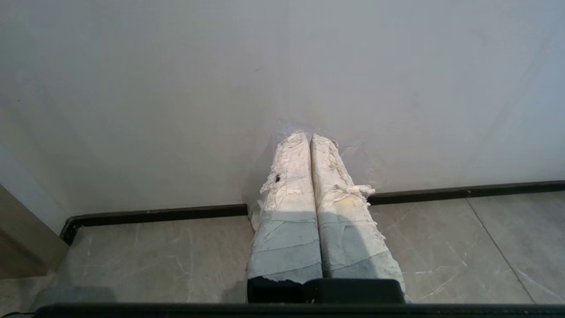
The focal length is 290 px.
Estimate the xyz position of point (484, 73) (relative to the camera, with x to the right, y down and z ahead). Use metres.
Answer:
(0.441, -0.190, 0.618)

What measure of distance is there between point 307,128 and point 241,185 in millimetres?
260

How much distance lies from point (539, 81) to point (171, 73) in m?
0.81

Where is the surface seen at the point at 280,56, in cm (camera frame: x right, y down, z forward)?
(-0.3, -20.3, 55.8)

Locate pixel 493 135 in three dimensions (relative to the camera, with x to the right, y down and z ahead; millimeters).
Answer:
(557, -68, 747)

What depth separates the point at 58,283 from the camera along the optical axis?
748mm

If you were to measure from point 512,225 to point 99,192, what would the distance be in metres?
1.21

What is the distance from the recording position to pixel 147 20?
19.41 inches

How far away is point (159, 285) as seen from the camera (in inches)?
29.06

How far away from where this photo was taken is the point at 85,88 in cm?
56.9

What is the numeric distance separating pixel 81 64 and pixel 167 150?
9.74 inches

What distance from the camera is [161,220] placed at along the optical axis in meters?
0.88

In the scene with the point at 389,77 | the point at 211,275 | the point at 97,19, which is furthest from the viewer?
the point at 211,275

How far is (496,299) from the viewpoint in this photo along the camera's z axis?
27.72 inches

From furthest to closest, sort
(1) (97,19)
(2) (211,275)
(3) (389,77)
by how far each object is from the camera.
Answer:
(2) (211,275), (3) (389,77), (1) (97,19)

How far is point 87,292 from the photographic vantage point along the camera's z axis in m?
0.73

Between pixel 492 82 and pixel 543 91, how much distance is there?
14.3 centimetres

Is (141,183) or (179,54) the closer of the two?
(179,54)

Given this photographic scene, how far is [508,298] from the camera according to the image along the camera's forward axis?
70.3 cm

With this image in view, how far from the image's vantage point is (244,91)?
1.984ft

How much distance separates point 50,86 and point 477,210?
1171mm

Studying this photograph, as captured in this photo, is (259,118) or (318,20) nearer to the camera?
(318,20)

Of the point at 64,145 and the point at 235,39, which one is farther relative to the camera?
the point at 64,145
